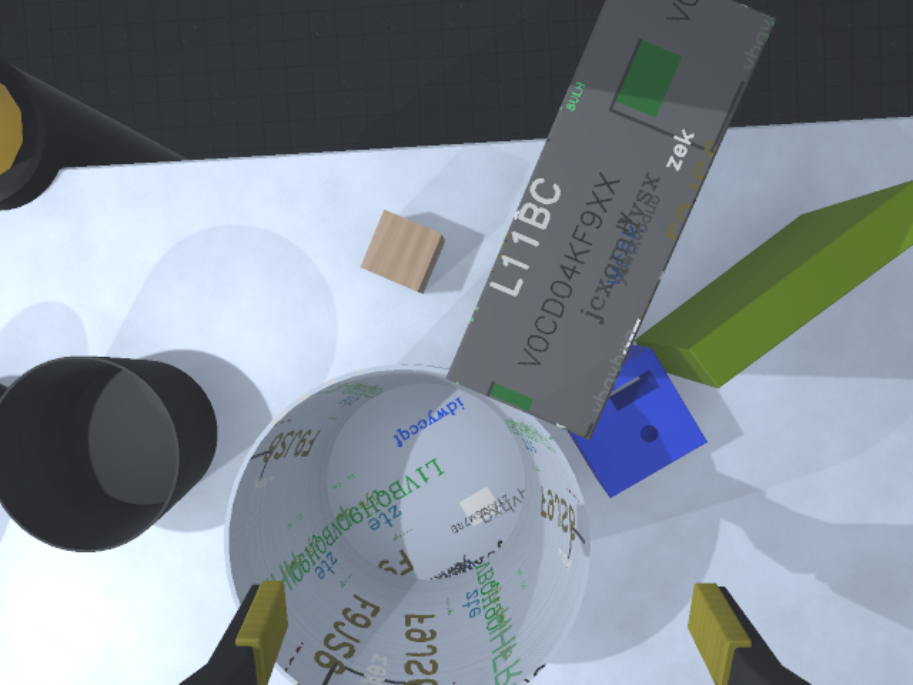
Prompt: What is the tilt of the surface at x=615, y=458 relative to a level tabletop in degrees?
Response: 0°

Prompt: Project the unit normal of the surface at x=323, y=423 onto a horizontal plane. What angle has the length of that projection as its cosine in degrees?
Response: 12°

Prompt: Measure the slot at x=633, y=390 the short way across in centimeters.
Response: 1.1 cm

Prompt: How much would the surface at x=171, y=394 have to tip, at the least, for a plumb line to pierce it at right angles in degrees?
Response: 84°

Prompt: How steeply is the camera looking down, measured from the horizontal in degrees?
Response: 87°

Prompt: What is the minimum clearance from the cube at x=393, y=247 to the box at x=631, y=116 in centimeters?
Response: 3.4 cm

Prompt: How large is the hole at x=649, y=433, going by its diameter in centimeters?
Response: 1.0 cm

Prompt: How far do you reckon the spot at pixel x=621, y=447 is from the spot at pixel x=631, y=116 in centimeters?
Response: 21.5 cm

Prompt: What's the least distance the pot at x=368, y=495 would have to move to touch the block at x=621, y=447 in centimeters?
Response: 1.9 cm

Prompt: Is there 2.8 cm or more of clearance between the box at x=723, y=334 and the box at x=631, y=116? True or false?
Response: True

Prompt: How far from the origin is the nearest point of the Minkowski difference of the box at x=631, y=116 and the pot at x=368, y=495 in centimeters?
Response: 0.7 cm

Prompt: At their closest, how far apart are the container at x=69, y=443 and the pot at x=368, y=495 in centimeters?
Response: 5.0 cm

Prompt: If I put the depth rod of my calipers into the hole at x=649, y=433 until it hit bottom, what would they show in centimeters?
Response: 1.2 cm

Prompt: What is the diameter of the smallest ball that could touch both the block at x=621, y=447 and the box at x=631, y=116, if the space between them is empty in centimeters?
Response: 2.2 cm

